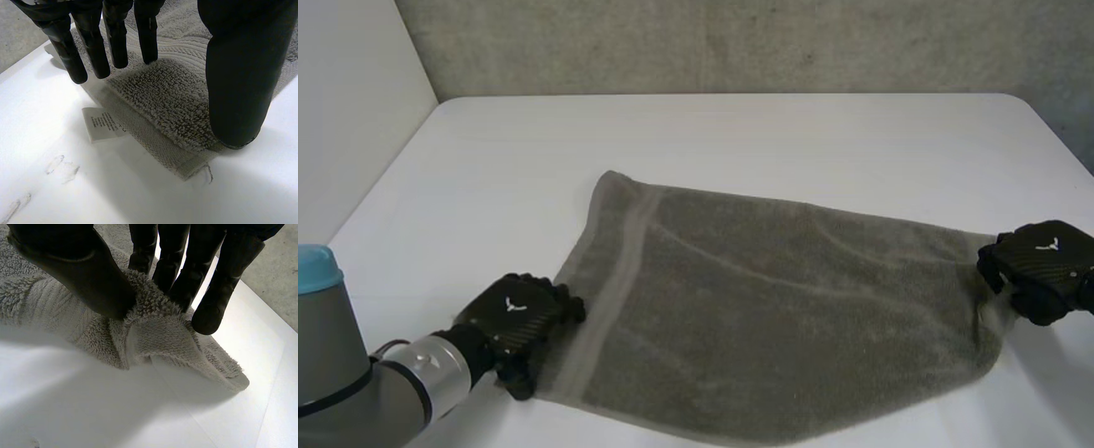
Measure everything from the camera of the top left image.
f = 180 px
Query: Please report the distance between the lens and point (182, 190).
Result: I'd estimate 9.1cm.
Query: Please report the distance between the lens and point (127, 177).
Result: I'd estimate 10.8cm.
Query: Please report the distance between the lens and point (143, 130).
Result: I'd estimate 12.4cm.
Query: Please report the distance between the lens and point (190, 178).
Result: I'd estimate 9.4cm.
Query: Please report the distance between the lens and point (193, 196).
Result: I'd estimate 8.7cm.
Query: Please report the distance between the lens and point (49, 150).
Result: I'd estimate 15.9cm.
